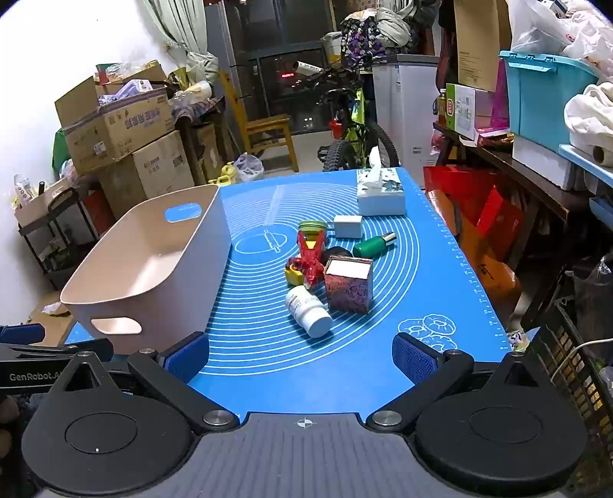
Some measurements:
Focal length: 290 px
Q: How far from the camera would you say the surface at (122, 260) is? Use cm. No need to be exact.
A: 45 cm
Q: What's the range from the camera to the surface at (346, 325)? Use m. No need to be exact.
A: 0.35 m
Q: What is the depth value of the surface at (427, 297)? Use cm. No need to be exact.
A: 36 cm
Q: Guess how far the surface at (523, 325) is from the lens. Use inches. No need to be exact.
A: 30 in
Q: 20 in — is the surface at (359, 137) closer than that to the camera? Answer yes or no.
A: no
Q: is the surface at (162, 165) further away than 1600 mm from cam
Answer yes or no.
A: no
